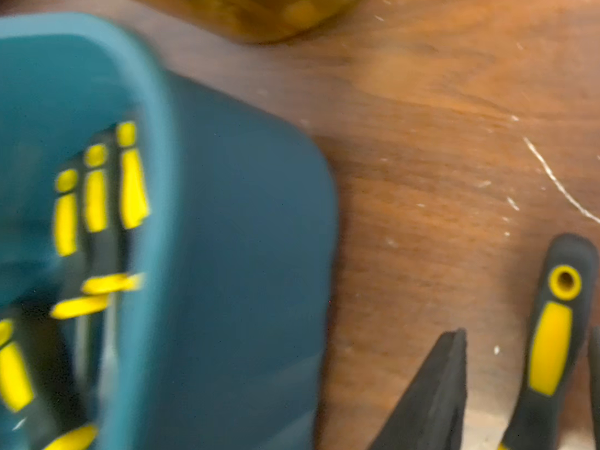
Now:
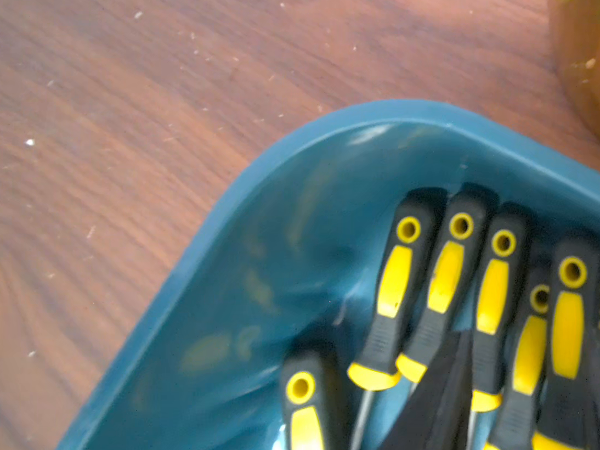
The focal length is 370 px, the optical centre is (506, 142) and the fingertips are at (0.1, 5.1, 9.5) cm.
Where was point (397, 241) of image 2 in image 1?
[60, 193]
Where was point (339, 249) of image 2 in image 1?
[31, 222]
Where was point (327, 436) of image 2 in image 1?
[36, 370]
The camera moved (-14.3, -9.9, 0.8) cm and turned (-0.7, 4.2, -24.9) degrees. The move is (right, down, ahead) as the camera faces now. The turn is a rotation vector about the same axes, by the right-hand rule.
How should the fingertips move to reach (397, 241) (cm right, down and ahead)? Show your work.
In image 1: (60, 193)
Lens distortion: small
Corrected for the turn = (60, 193) rotated by (0.7, -4.2, 24.9) degrees = (10, -25)
Shift in x = 10 - 397 = -387 px
Pixels from centre = 10 - 506 = -496 px
Depth = (focal length * move right - pixels from centre * move ahead) / shift = (370 * (-14.3) - (-496) * 0.8) / (-387) = (-5291 - (-396.8)) / (-387) = -4894.2 / (-387) = 12.6 cm
Right of the camera ~ -3.7 cm
Down from the camera ~ 3.1 cm
Offset = (right, down, depth) - fingertips = (-3.7, 3.1, 12.6) - (0.1, 5.1, 9.5) = (-3.8, -2.0, 3.1) cm
If I closed now, would that point be between the fingertips? no
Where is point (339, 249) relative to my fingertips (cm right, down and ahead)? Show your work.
In image 1: (31, 222)
Lens distortion: small
Corrected for the turn = (31, 222) rotated by (0.7, -4.2, 24.9) degrees = (-36, -10)
Shift in x = -36 - 339 = -375 px
Pixels from centre = -36 - 506 = -542 px
Depth = (focal length * move right - pixels from centre * move ahead) / shift = (370 * (-14.3) - (-542) * 0.8) / (-375) = (-5291 - (-433.6)) / (-375) = -4857.4 / (-375) = 13.0 cm
Right of the camera ~ -5.9 cm
Down from the camera ~ 3.5 cm
Offset = (right, down, depth) - fingertips = (-5.9, 3.5, 13.0) - (0.1, 5.1, 9.5) = (-6.0, -1.6, 3.5) cm
If I closed now, would that point be between the fingertips? no
